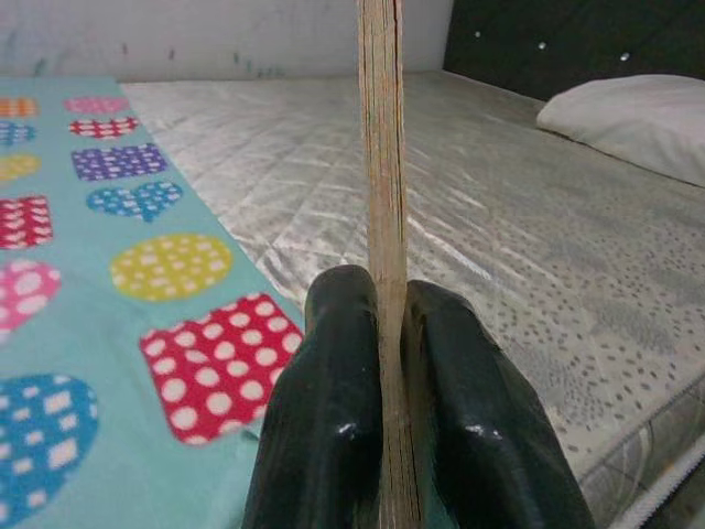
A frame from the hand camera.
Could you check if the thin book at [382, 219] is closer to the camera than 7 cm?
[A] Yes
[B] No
B
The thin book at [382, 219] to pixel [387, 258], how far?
0.9 cm
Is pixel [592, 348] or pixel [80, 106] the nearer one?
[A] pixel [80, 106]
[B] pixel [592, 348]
B
